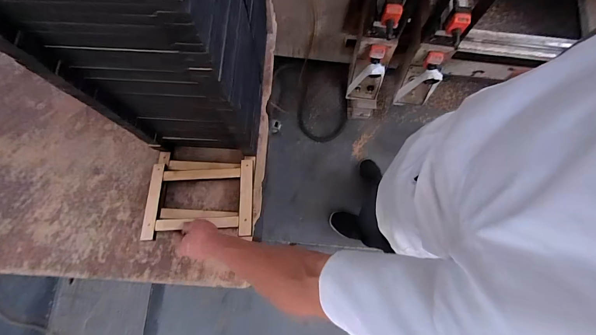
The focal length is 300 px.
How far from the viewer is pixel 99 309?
4.335ft

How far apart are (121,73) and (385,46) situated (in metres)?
0.947

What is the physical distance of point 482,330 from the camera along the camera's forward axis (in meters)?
0.156

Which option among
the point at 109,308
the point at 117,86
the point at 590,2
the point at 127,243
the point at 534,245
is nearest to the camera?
the point at 534,245

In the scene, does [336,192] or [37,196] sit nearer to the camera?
[37,196]

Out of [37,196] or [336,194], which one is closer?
[37,196]

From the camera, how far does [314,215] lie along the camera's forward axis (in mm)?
1406

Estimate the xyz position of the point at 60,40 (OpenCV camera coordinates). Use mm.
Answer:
(-267, -143, 337)

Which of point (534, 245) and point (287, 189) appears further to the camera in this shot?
point (287, 189)

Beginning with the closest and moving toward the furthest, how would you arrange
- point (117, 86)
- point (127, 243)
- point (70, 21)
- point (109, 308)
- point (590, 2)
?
point (70, 21)
point (117, 86)
point (127, 243)
point (109, 308)
point (590, 2)

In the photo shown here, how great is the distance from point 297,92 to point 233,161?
899 mm

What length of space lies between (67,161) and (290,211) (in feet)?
2.860

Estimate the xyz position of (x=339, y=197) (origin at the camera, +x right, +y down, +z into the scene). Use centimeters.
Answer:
(19.5, 14.1, 142.0)

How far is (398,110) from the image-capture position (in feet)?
4.993

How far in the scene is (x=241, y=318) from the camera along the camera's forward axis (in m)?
1.403

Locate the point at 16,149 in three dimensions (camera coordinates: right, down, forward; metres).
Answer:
(-0.729, -0.047, 0.773)

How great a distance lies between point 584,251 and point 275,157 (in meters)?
1.305

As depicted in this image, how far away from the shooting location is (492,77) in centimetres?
148.1

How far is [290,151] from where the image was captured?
4.746 feet

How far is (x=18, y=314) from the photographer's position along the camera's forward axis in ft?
4.341

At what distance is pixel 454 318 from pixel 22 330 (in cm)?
184.6

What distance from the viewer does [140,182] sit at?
727 mm

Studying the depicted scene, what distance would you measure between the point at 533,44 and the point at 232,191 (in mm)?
1453
